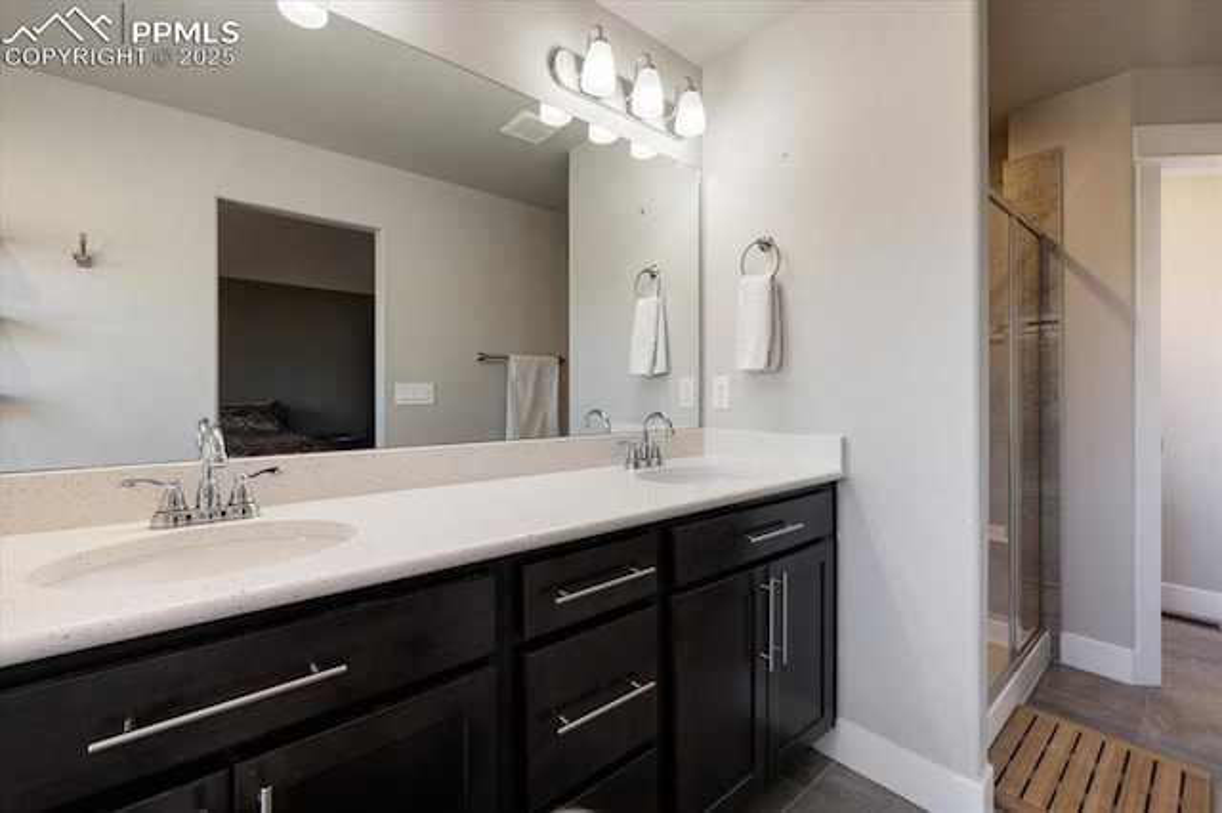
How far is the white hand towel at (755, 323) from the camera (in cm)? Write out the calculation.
Opposite edges: (759, 274), (757, 372)
True size: about 33.6 cm
Size in pixels = sqrt((759 - 757)^2 + (372 - 274)^2) = 98 px
Focal length: about 560 px
Depth = focal length * true size / size in pixels = 560 * 33.6 / 98 = 192.0 cm
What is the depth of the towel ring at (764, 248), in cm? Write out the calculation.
Opposite edges: (740, 256), (781, 256)
True size: about 14.3 cm
Size in pixels = 781 - 740 = 41 px
Depth = focal length * true size / size in pixels = 560 * 14.3 / 41 = 195.3 cm
